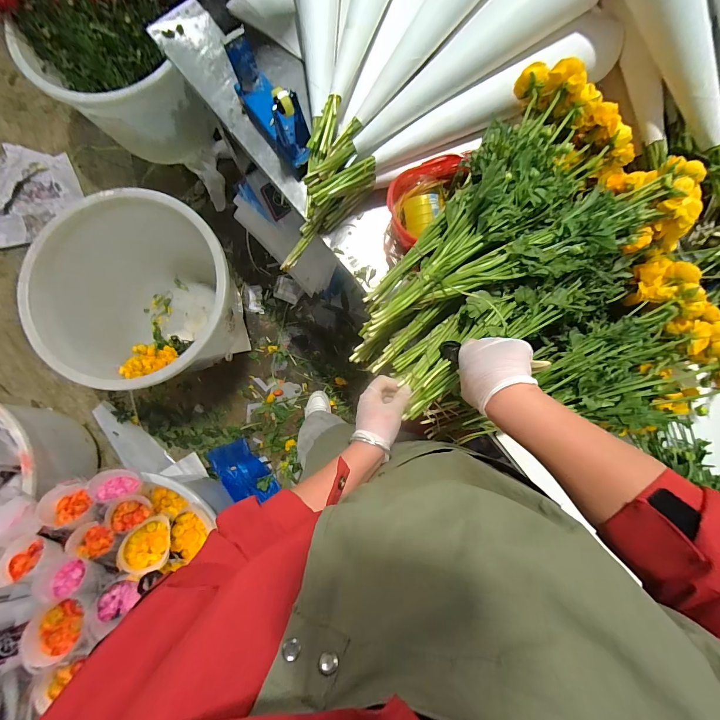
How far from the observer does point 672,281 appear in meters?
0.52

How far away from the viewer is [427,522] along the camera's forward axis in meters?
0.23

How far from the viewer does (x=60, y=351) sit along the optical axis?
1086 mm

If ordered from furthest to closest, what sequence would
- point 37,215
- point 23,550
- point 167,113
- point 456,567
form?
point 37,215 → point 167,113 → point 23,550 → point 456,567

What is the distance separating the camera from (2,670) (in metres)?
0.78

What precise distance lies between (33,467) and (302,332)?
0.94 meters

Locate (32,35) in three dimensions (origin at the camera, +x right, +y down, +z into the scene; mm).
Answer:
(-1060, -1051, 1088)

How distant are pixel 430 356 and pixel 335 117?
45.1 cm

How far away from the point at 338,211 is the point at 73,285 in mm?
1002

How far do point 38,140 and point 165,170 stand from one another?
0.59m

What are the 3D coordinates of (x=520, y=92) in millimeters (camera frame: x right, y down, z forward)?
(241, -402, 505)

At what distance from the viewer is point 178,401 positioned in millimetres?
1384

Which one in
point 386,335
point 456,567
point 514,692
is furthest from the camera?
point 386,335

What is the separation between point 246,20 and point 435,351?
768 millimetres

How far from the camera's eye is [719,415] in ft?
1.90

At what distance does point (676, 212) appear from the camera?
431 millimetres

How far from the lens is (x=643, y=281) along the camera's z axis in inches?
19.86

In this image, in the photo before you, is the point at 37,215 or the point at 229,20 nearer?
the point at 229,20

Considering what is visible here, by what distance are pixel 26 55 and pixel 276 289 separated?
106.1 centimetres

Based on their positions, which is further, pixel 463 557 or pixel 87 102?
pixel 87 102

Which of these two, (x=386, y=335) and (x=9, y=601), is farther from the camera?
(x=9, y=601)

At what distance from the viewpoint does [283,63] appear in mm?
672

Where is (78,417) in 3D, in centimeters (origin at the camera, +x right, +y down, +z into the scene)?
(-115.4, 23.7, 137.6)
